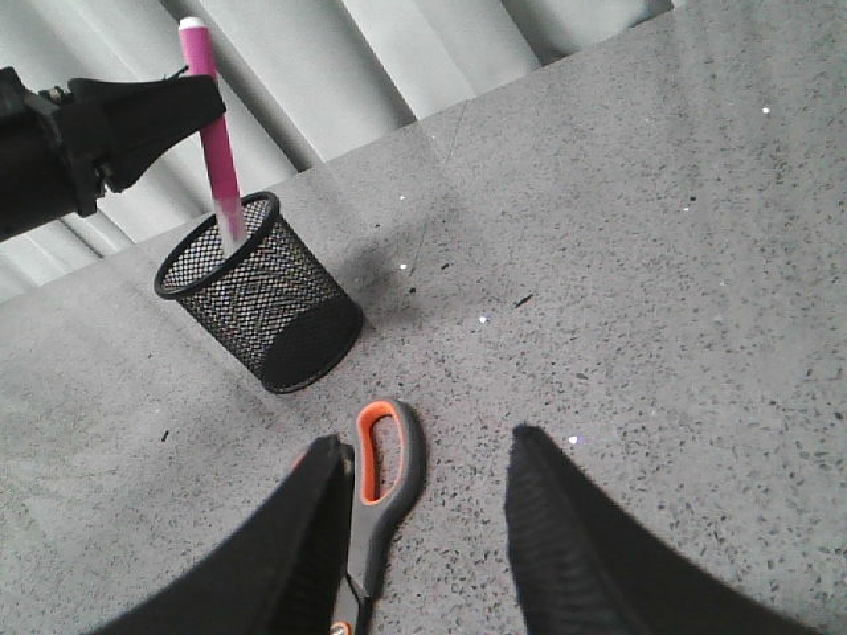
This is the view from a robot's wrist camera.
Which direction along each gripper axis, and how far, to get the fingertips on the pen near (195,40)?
Left 12.2 cm; up 8.0 cm; forward 28.3 cm.

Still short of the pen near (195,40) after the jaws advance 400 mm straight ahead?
No.

